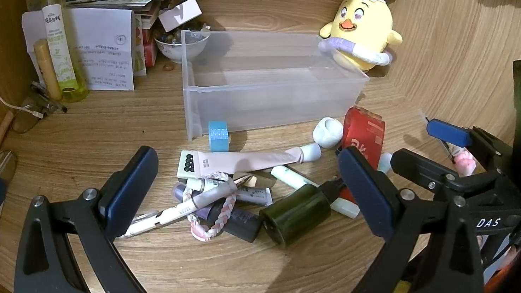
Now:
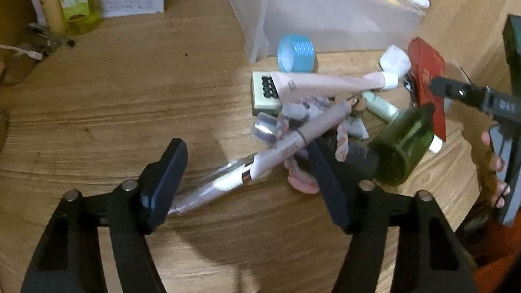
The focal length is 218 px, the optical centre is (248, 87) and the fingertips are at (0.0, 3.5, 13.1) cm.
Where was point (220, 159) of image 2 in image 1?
[151, 208]
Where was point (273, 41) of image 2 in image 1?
[204, 125]
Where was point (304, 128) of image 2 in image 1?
[197, 197]
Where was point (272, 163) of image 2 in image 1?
[173, 218]
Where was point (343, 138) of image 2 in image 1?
[228, 207]
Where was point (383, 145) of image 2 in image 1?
[267, 216]
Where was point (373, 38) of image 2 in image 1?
[318, 107]
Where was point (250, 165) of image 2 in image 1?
[159, 216]
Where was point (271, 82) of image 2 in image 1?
[192, 159]
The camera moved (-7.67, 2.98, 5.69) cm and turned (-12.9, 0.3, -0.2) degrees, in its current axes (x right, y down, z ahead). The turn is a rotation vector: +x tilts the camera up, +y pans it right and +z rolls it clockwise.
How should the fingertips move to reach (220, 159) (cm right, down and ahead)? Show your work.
In image 1: (151, 208)
Lens distortion: too large to triangulate
Depth by eye ~ 13.7 cm
Right of the camera ~ -1.9 cm
Down from the camera ~ 4.7 cm
From the fingertips = (right, down, depth) - fingertips = (-1.9, 4.7, 13.7) - (0.0, 3.5, 13.1) = (-1.9, 1.2, 0.6) cm
Between the fingers? maybe
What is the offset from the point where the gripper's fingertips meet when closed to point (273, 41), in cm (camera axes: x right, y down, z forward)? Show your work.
In image 1: (204, 125)
Lens distortion: small
With the camera's turn undone = (204, 125) rotated by (12.9, -0.3, 0.2) degrees = (203, 75)
Shift in x = 203 - 273 = -70 px
Pixels from centre = 203 - 248 = -45 px
Depth = (focal length * move right - pixels from centre * move ahead) / shift = (218 * (-7.67) - (-45) * 5.69) / (-70) = (-1672.06 - (-256.05)) / (-70) = -1416.01 / (-70) = 20.2 cm
Right of the camera = (x - centre x) * depth / focal length = (273 - 248) * 20.2 / 218 = 2.3 cm
Down from the camera = (y - centre y) * depth / focal length = (41 - 87) * 20.2 / 218 = -4.3 cm
From the fingertips = (right, down, depth) - fingertips = (2.3, -4.3, 20.2) - (0.0, 3.5, 13.1) = (2.3, -7.8, 7.1) cm
Between the fingers? no
